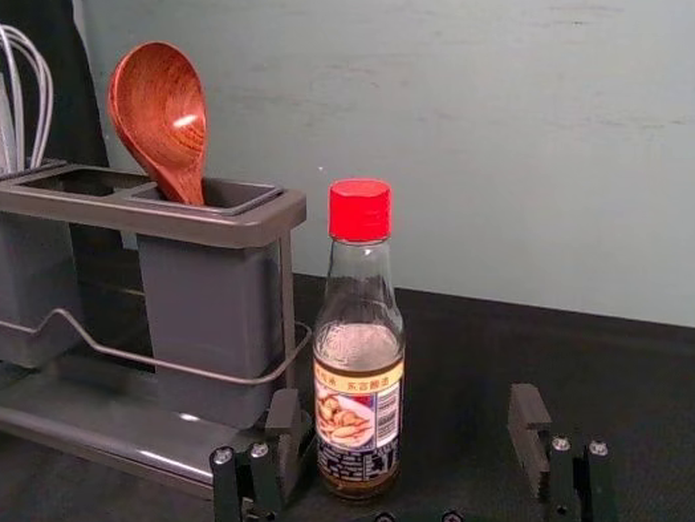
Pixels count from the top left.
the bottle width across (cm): 4
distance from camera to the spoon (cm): 27
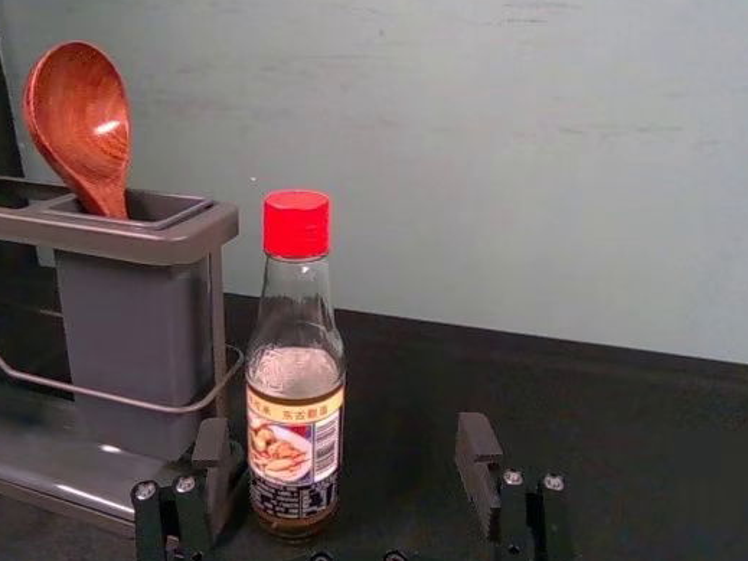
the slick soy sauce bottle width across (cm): 4
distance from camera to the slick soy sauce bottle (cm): 25
